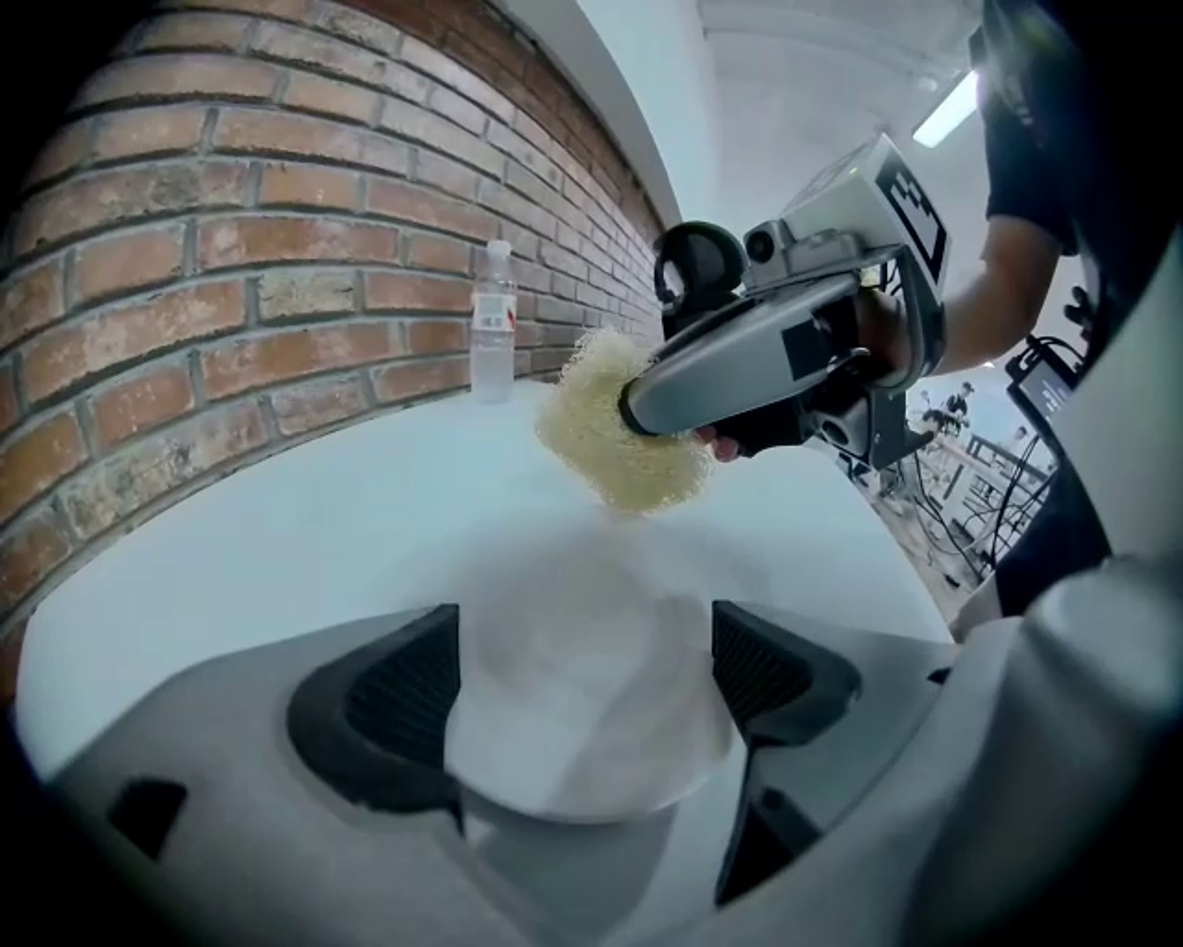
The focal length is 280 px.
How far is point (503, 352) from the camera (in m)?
0.372
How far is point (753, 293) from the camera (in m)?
0.131
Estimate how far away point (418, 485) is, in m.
0.200
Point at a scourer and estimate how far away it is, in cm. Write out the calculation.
Position in the image: (621, 437)
Opposite edges: (564, 367), (697, 491)
Apparent size = sqrt((697 - 564)^2 + (491 - 367)^2) = 182 px
Real size: about 7.9 cm
Distance = focal length * real size / apparent size = 280 * 7.9 / 182 = 12.2 cm
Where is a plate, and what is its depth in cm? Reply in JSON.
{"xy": [583, 731], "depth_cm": 7.8}
